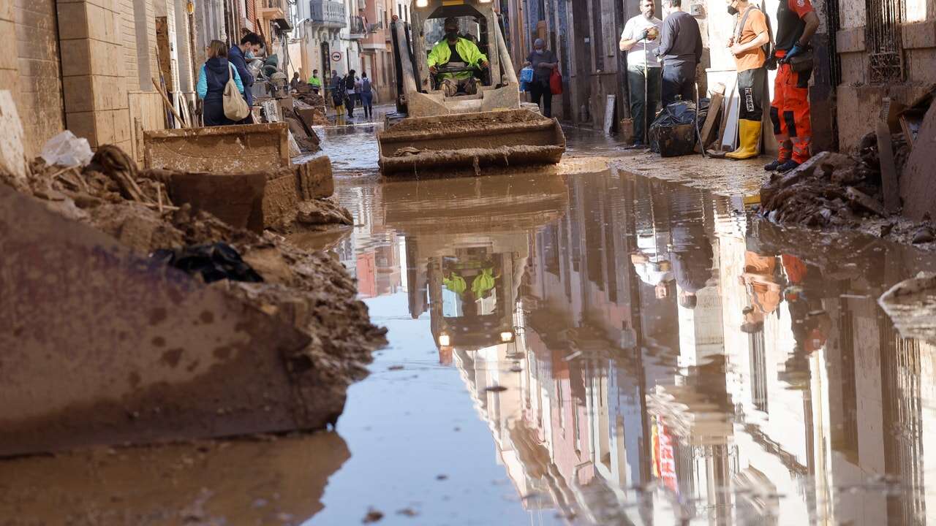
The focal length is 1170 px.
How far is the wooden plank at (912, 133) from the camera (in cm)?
806.2
